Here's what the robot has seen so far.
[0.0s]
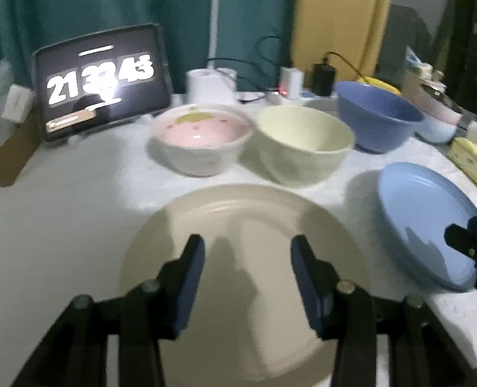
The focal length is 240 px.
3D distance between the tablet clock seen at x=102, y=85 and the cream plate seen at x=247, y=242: 34.6 centimeters.
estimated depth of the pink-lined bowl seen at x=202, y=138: 32.9 centimeters.
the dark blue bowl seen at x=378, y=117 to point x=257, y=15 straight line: 31.5 centimeters.
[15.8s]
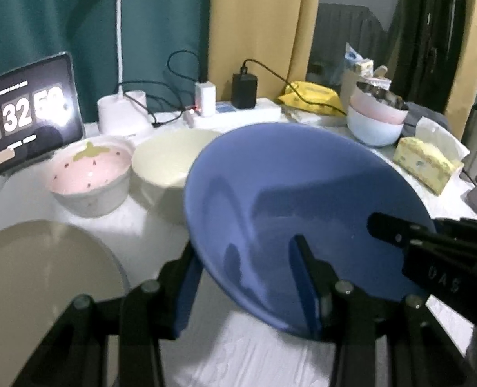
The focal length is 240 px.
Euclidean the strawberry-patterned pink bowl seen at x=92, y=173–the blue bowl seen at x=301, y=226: 26.9 centimeters.
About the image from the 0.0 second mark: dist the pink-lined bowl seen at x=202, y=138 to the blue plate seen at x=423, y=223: 31.2 centimeters.
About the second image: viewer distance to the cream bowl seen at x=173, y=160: 28.3 centimeters.
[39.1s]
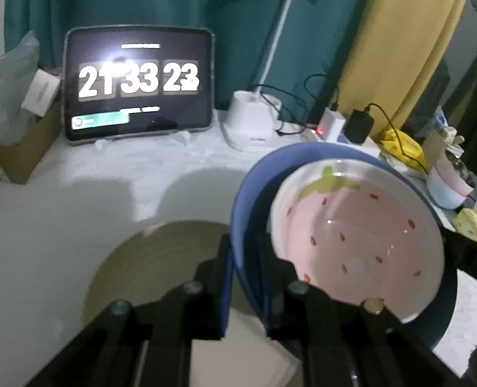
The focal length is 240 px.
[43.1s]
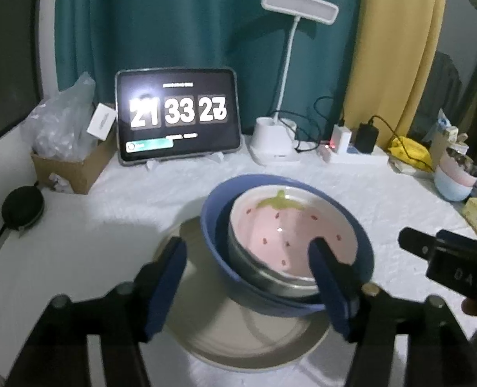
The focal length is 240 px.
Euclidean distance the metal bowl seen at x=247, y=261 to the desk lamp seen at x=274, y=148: 36.4 centimeters.
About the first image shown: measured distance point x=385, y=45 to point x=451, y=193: 87.9 centimeters.
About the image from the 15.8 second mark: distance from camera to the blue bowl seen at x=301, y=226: 20.5 centimeters.
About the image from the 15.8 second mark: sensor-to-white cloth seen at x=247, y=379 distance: 13.5 centimeters.
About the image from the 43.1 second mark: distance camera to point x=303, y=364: 18.6 centimeters.
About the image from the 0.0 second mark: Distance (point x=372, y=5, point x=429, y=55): 99.6 centimeters.
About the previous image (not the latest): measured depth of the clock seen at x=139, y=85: 31.5 centimeters.
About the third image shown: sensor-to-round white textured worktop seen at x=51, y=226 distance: 20.7 centimeters.
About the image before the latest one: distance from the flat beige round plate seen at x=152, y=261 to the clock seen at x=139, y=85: 26.5 centimeters.
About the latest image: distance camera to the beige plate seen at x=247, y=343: 19.5 centimeters.
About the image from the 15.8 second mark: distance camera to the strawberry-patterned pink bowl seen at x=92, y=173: 28.2 centimeters.
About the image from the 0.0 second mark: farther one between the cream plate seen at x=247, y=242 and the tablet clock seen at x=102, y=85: The tablet clock.
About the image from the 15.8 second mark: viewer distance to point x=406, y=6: 70.5 centimeters.
